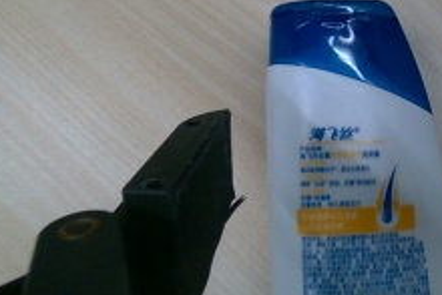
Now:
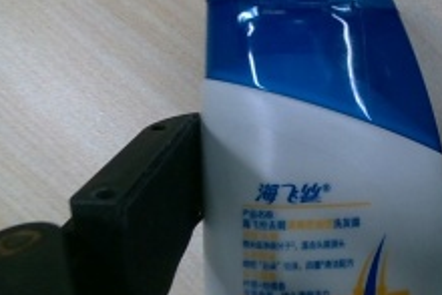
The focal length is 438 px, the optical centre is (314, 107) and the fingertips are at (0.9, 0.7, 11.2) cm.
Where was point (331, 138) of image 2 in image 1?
[358, 98]
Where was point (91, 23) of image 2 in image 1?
[175, 39]
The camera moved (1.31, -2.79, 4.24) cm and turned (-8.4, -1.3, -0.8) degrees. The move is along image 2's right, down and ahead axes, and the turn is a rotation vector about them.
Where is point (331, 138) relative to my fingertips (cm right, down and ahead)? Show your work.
Same point in image 1: (358, 98)
Lens distortion: small
Corrected for the turn = (358, 98) rotated by (8.4, 1.3, 0.8) degrees = (369, 34)
Disparity in y = 34 - 138 = -104 px
Pixels from centre = 34 - 107 = -73 px
Depth = (focal length × move down - pixels from centre × move ahead) / disparity = (438 × (-2.79) - (-73) × 4.24) / (-104) = (-1222.02 - (-309.52)) / (-104) = -912.5 / (-104) = 8.8 cm
Right of the camera = (x - centre x) × depth / focal length = (331 - 314) × 8.8 / 438 = 0.3 cm
Down from the camera = (y - centre y) × depth / focal length = (138 - 107) × 8.8 / 438 = 0.6 cm
From the fingertips = (right, down, depth) - fingertips = (0.3, 0.6, 8.8) - (0.9, 0.7, 11.2) = (-0.6, -0.1, -2.4) cm
If I closed now, would that point be between the fingertips? yes
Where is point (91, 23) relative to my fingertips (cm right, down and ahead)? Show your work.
Same point in image 1: (175, 39)
Lens distortion: small
Corrected for the turn = (175, 39) rotated by (8.4, 1.3, 0.8) degrees = (183, -30)
Disparity in x = 183 - 91 = 92 px
Pixels from centre = 183 - 314 = -131 px
Depth = (focal length × move right - pixels from centre × move ahead) / disparity = (438 × 1.31 - (-131) × 4.24) / 92 = (573.78 - (-555.44)) / 92 = 1129.22 / 92 = 12.3 cm
Right of the camera = (x - centre x) × depth / focal length = (91 - 314) × 12.3 / 438 = -6.3 cm
Down from the camera = (y - centre y) × depth / focal length = (23 - 107) × 12.3 / 438 = -2.4 cm
From the fingertips = (right, down, depth) - fingertips = (-6.3, -2.4, 12.3) - (0.9, 0.7, 11.2) = (-7.2, -3.1, 1.1) cm
If I closed now, would that point be between the fingertips? no
